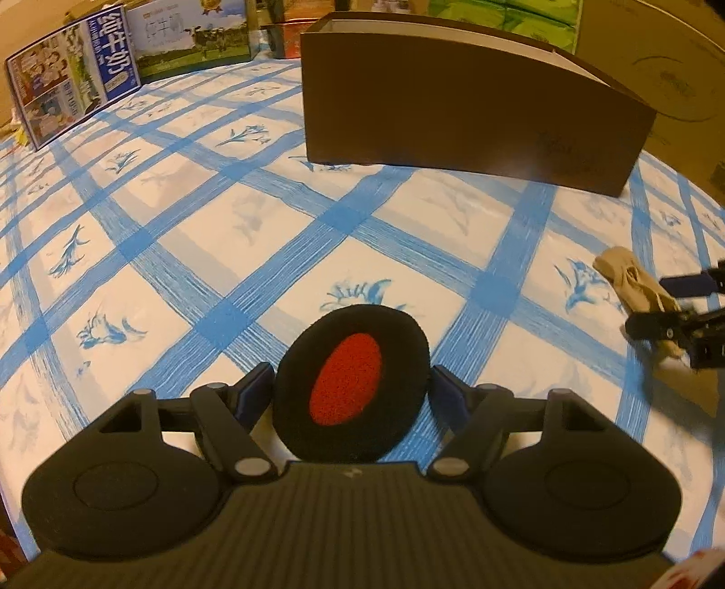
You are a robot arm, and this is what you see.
Quick check: how far is the spot at (215,112) from the spot at (453,523), in centimetres? A rough figure will do. Number only. -> 48
What's the camera's distance to the spot at (304,435), in centimetres? A rough figure will do. Number only. -> 13
is the spot at (453,523) behind the spot at (550,431) depth-wise -> No.
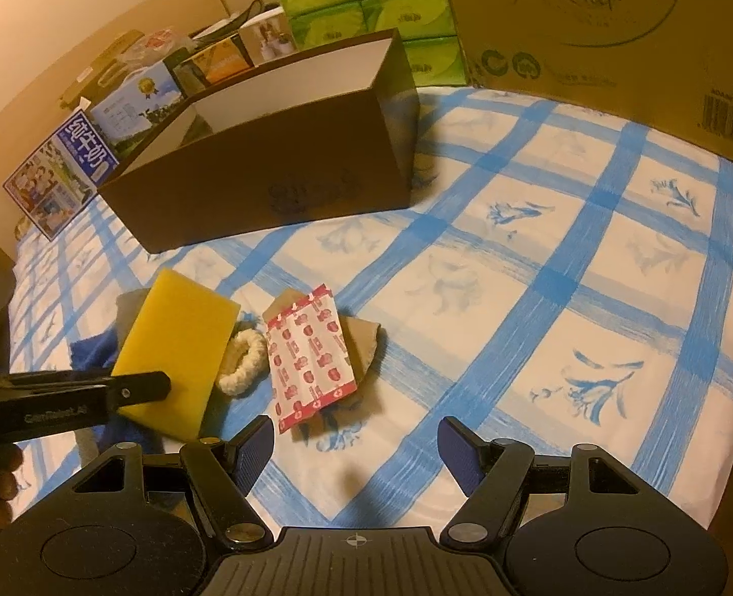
Quick check: how far is the spot at (72,335) from the spot at (245,387), in centimetres? A rough figure will do. Number only. -> 34
What's the camera's distance to the spot at (580,252), in centimetres? A rough figure will do. Number only. -> 25
is the spot at (473,140) behind the spot at (446,88) depth-wise -> No.
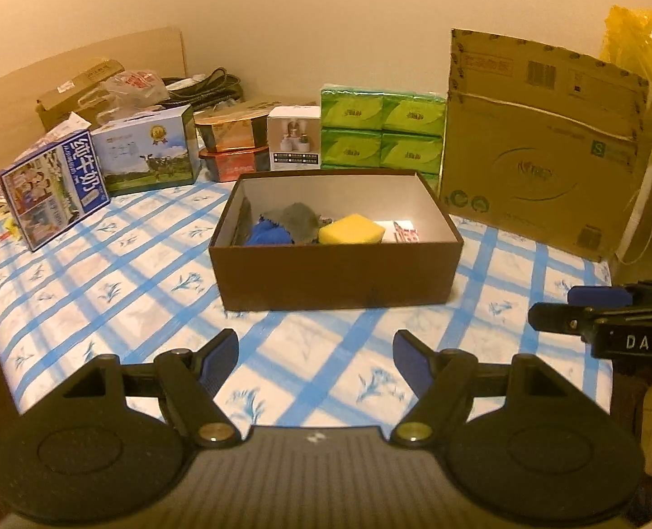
Quick check: how far is the spot at (81,256) from the spot at (213,209), in centimetres? A rough figure will do. Number only. -> 33
What's the camera's distance to the spot at (342,358), in centimetres? A rough figure will do. Number only. -> 43
is the spot at (213,209) behind the spot at (341,76) depth-wise -> No.
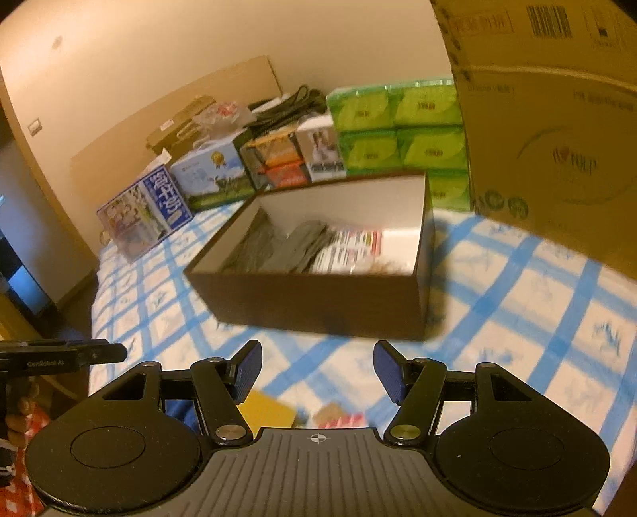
Quick check: how far is the spot at (383,407) from the spot at (218,391), in centimetres? A rough figure will do. Number only. -> 27
What's the camera's distance to the spot at (236,350), in centimetres? A rough figure will do. Number only. -> 43
is the spot at (362,329) behind the spot at (383,407) depth-wise -> Yes.
